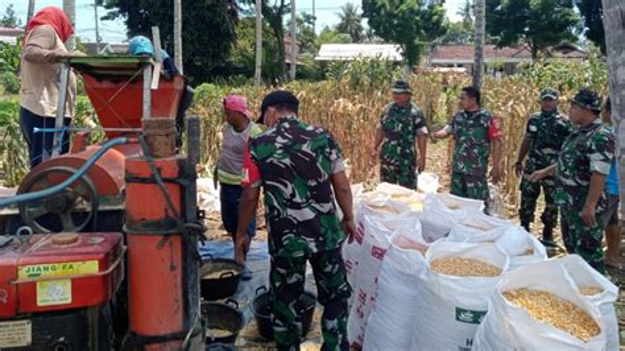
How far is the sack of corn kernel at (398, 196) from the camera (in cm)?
444.3
